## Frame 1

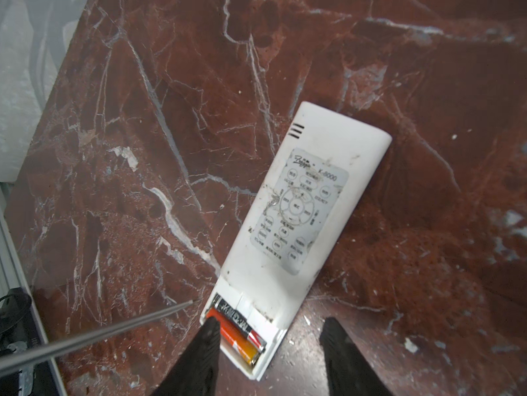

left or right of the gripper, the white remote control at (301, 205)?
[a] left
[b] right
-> b
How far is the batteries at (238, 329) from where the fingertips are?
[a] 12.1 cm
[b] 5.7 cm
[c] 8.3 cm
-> b
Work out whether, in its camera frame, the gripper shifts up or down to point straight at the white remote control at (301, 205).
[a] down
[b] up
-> b
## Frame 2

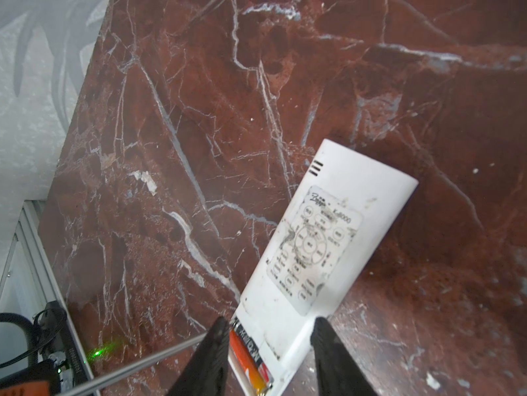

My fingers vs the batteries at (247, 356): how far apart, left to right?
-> 1.2 cm to the left
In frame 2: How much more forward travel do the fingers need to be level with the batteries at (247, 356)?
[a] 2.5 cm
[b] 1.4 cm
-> a
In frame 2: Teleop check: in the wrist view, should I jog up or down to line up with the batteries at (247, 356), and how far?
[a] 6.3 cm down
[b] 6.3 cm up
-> a
